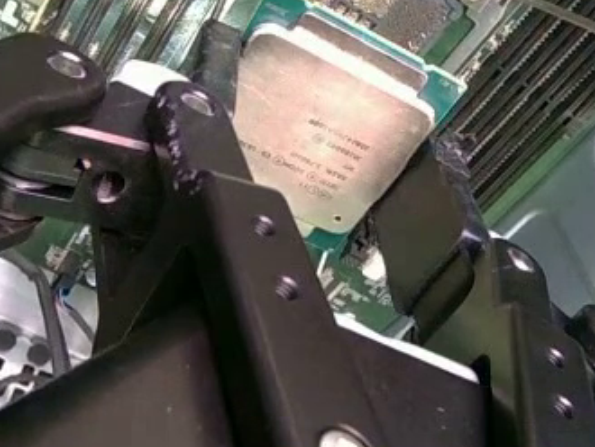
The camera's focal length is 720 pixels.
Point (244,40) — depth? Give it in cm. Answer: 15.0
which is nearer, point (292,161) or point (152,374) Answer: point (152,374)
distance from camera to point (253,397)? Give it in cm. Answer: 6.9
